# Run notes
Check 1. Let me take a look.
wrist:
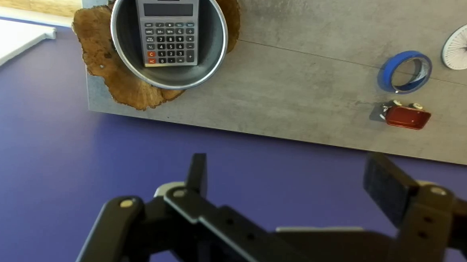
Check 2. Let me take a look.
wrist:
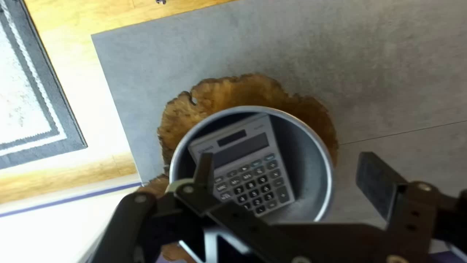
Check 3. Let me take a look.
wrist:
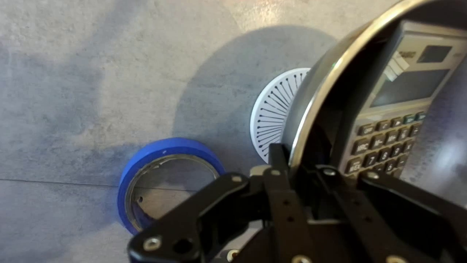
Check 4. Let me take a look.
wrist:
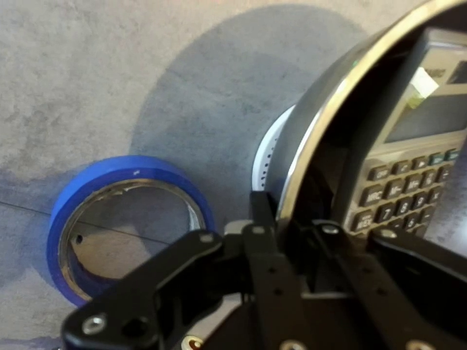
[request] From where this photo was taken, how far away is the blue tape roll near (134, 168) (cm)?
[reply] 19.1 centimeters.
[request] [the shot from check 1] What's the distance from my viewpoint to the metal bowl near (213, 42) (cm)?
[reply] 53.8 centimeters.
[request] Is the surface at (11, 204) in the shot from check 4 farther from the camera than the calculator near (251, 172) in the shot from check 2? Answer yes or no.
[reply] No.
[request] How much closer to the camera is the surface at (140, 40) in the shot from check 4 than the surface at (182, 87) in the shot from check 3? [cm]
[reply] 4.0 centimeters.
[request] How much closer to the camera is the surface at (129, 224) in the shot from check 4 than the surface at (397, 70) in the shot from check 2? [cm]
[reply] 14.4 centimeters.
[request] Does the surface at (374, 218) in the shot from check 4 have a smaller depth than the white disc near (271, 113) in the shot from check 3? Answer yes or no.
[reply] Yes.
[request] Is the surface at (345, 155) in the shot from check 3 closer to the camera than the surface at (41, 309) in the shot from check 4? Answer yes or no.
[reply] Yes.
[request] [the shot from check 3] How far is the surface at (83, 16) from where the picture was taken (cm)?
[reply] 19.6 centimeters.
